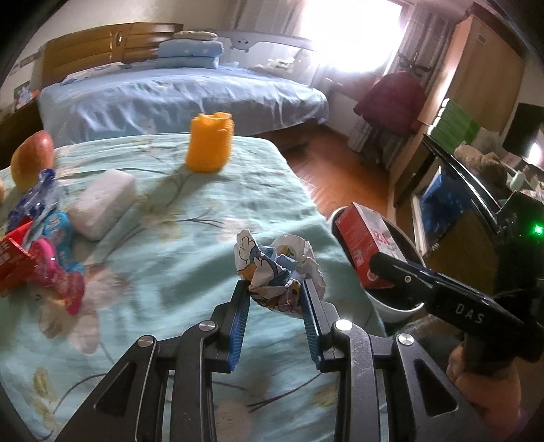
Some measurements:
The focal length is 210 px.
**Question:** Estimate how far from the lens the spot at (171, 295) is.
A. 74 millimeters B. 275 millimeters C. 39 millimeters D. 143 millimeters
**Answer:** D. 143 millimeters

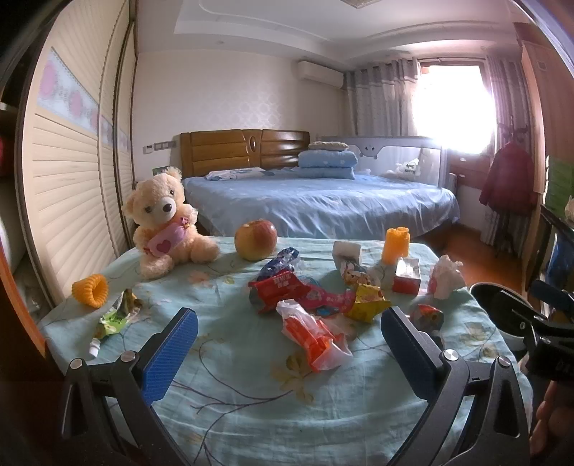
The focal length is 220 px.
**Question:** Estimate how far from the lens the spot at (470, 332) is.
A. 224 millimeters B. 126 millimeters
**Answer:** A. 224 millimeters

